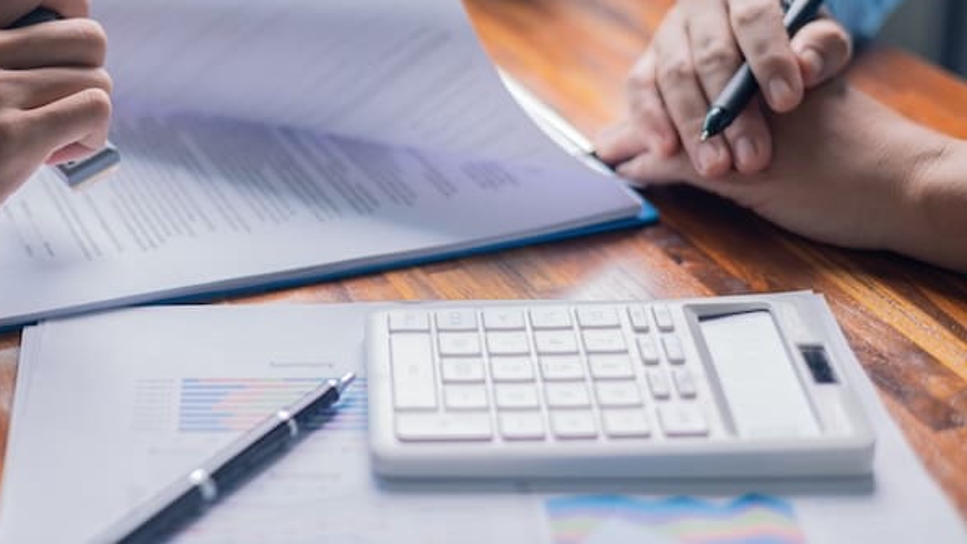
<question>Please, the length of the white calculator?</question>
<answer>It's 13 centimetres long.</answer>
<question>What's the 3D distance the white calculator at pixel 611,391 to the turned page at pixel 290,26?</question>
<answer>I'd say 20 centimetres.</answer>
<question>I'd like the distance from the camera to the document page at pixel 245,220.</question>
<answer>Roughly 64 centimetres from the viewpoint.</answer>
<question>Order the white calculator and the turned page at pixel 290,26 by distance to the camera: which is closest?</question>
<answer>The white calculator is closest.</answer>
